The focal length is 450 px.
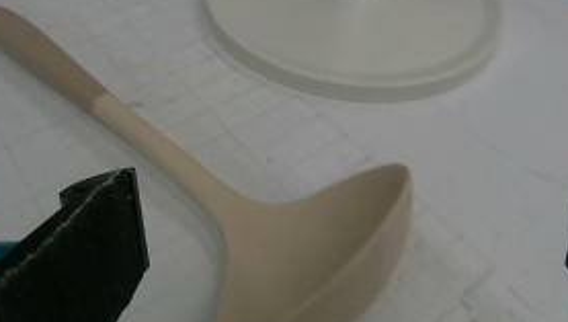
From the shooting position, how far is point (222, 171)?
221 mm

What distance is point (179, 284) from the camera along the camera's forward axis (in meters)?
0.18

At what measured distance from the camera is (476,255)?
193 millimetres

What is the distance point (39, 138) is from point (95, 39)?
0.273ft

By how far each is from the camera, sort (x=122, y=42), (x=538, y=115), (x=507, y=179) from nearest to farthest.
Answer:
(x=507, y=179), (x=538, y=115), (x=122, y=42)

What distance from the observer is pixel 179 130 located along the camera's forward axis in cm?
23.8

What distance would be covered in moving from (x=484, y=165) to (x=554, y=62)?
0.11m

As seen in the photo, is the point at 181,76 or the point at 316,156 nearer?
the point at 316,156

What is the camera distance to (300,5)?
0.967 ft

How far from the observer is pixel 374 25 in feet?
0.92

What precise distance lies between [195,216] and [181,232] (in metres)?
0.01

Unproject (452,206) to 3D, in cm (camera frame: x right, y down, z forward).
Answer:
(8.1, 2.2, 20.9)

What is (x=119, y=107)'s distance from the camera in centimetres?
22.9

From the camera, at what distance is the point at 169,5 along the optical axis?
31.2 centimetres

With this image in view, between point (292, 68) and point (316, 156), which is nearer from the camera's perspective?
point (316, 156)

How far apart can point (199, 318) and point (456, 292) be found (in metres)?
0.10

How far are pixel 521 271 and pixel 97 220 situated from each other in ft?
0.59

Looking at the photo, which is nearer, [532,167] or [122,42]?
[532,167]

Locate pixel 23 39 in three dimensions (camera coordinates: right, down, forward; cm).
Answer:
(-14.7, -6.8, 25.9)

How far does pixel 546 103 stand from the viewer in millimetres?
257

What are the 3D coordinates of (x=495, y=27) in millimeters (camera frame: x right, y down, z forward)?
(140, -88, 288)

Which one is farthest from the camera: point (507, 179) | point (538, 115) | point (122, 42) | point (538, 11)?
point (538, 11)

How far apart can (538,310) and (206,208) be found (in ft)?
0.49
